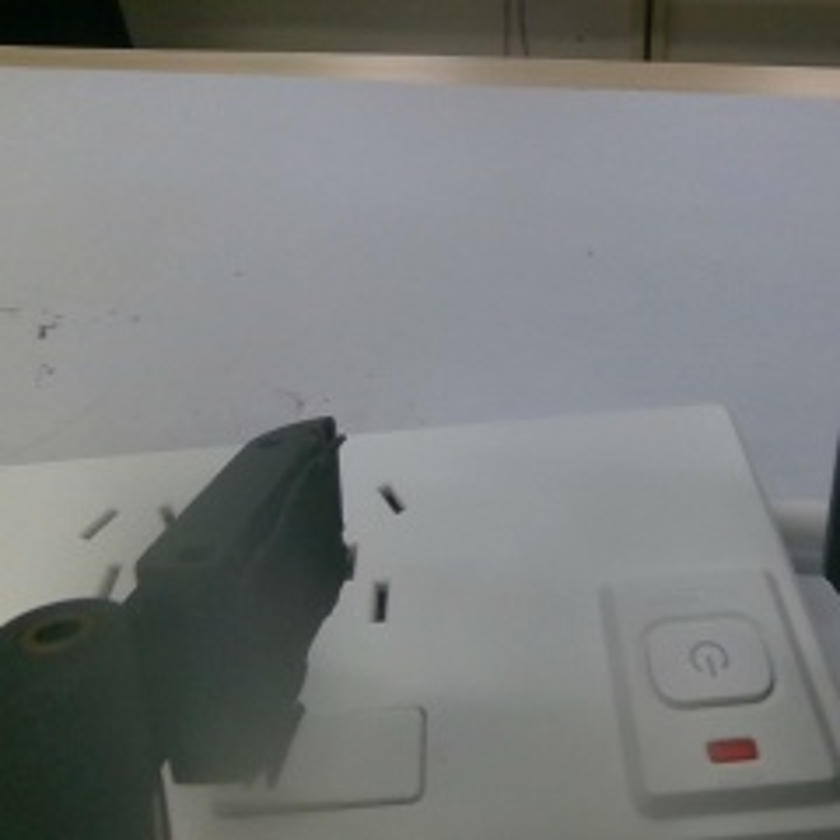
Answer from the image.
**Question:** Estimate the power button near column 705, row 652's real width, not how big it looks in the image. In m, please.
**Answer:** Around 0.018 metres across.

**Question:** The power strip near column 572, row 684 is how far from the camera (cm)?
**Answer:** I'd say 11.8 centimetres.

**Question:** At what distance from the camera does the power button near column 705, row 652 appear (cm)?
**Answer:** Approximately 11.8 centimetres.

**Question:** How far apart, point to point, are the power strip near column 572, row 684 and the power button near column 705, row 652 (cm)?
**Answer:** About 2.1 centimetres, straight-line.

